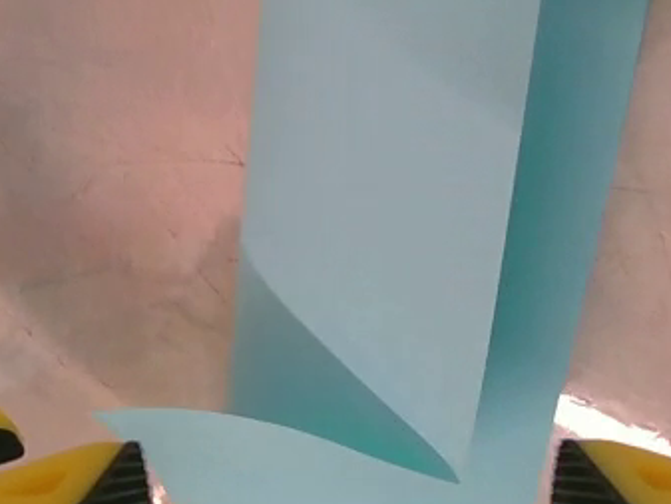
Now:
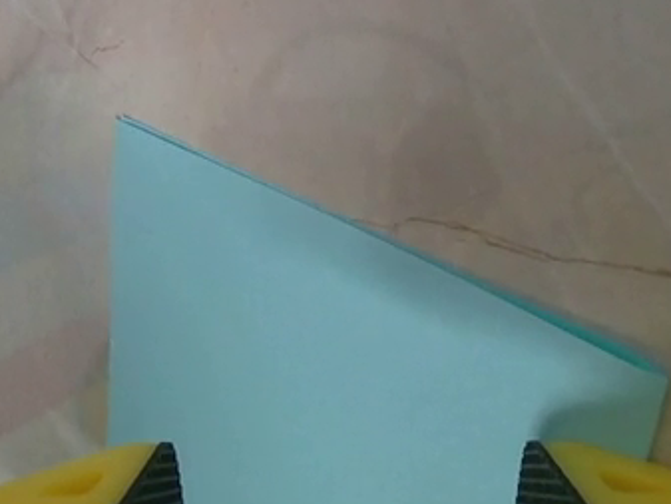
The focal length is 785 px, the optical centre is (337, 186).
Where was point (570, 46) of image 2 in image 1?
out of view
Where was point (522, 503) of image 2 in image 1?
on the gripper
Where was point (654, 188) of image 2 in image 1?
out of view
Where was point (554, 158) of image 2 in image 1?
out of view
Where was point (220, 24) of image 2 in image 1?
out of view
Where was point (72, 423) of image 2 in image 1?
out of view
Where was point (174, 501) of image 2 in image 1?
on the gripper
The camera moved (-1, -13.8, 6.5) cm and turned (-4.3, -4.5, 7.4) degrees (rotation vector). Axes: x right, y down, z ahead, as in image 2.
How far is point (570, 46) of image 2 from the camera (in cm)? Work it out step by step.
Match in image 1: out of view, so can't triangulate
Estimated depth ≈ 7.4 cm
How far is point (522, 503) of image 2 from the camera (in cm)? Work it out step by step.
Match in image 1: it moves with the camera, so can't triangulate
Estimated depth ≈ 8.9 cm
